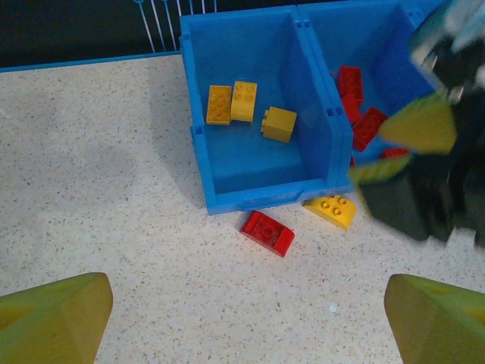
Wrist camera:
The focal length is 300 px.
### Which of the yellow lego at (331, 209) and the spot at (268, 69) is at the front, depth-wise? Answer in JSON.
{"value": "yellow lego at (331, 209)"}

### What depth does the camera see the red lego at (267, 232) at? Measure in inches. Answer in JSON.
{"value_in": 14.2}

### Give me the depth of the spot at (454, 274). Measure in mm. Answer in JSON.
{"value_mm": 362}

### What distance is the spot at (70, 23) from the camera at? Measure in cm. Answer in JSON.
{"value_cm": 43.8}

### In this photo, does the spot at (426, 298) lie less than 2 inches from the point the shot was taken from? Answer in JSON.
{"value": false}

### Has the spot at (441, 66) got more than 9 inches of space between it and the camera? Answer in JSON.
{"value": false}

